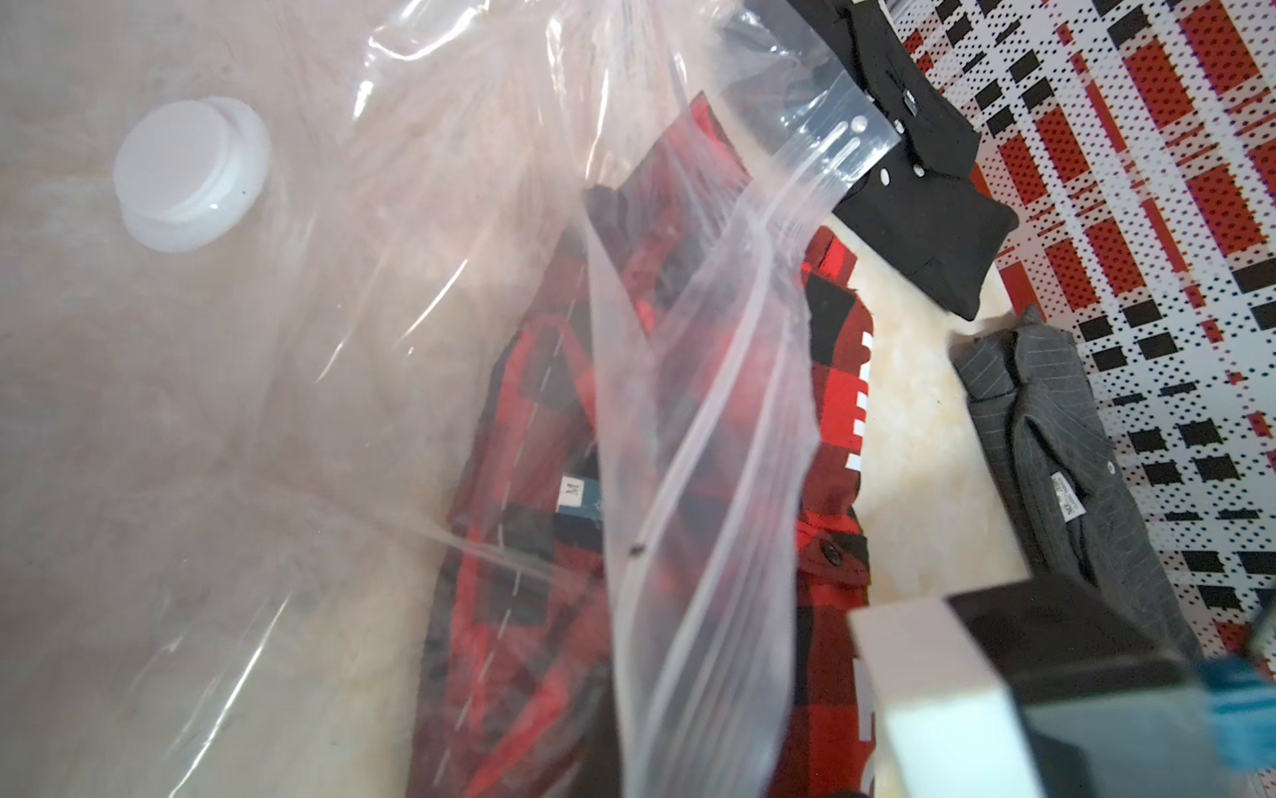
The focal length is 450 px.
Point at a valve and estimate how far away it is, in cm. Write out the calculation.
Position in the image: (190, 173)
Endpoints: (183, 100), (201, 246)
Size in pixels = √((201 − 183)² + (246 − 100)²) = 147 px
Real size ≈ 5.9 cm
Depth = focal length × real size / size in pixels = 450 × 5.9 / 147 = 18.1 cm
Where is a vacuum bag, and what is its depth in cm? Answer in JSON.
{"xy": [311, 360], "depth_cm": 17.5}
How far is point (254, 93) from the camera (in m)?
0.190
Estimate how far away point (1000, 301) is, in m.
0.421
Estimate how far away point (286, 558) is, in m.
0.157
